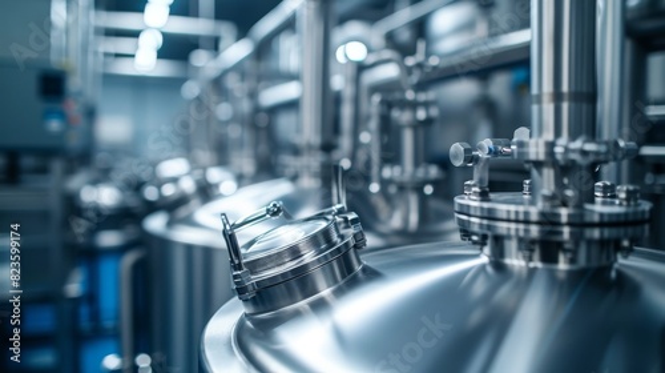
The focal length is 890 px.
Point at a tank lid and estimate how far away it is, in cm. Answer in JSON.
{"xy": [293, 256], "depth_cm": 280.8}
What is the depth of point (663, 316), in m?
2.471
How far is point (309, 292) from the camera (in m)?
2.779
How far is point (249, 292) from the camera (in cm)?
279.0
